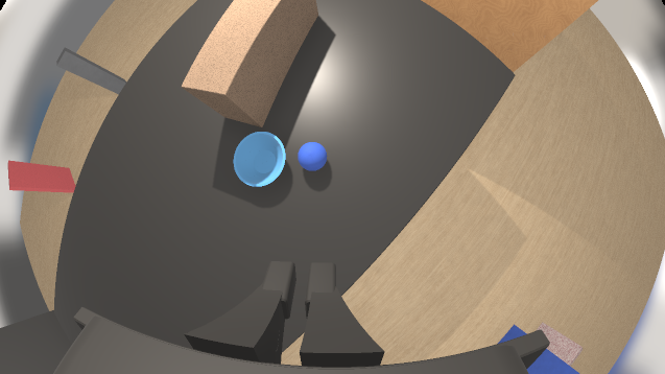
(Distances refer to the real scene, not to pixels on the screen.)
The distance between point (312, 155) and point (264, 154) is 4 inches.
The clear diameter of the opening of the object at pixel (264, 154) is 3 inches.
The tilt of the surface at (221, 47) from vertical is 90°.
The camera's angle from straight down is 6°.
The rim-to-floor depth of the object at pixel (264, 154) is 1 inch.
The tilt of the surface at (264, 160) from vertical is 90°.
